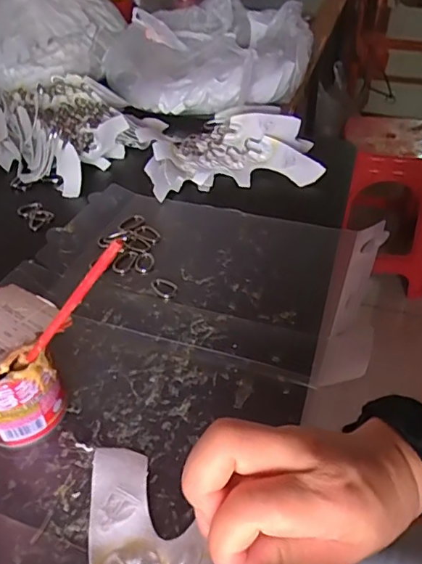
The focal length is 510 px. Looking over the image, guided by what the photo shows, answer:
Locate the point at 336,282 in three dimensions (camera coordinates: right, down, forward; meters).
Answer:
(0.119, 0.000, 0.481)

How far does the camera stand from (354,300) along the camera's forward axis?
44.6cm

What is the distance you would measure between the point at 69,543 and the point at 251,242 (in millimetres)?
332

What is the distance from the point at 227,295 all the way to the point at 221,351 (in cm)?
7.2

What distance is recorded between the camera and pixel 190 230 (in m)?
0.56

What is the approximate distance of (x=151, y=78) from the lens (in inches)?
31.83

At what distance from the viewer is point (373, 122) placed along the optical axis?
1491 mm

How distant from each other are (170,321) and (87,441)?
12.9 centimetres

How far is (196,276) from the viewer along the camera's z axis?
50.5 centimetres

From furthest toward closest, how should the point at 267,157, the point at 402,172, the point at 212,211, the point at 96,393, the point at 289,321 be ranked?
the point at 402,172, the point at 267,157, the point at 212,211, the point at 289,321, the point at 96,393

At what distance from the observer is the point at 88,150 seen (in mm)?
653

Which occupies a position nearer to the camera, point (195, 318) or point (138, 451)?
point (138, 451)

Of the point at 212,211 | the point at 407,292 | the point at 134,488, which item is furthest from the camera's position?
the point at 407,292

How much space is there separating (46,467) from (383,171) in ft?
4.07

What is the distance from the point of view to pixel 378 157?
1.35 metres

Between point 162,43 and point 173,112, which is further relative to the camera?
point 162,43

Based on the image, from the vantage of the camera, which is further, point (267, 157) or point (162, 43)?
point (162, 43)

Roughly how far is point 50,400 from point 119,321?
0.369 ft

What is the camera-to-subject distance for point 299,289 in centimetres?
47.6

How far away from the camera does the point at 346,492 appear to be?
0.692ft

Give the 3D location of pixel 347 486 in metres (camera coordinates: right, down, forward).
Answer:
(0.058, 0.086, 0.214)

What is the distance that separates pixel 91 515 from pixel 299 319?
23.3 cm

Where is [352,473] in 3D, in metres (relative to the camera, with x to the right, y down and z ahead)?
(0.061, 0.082, 0.219)
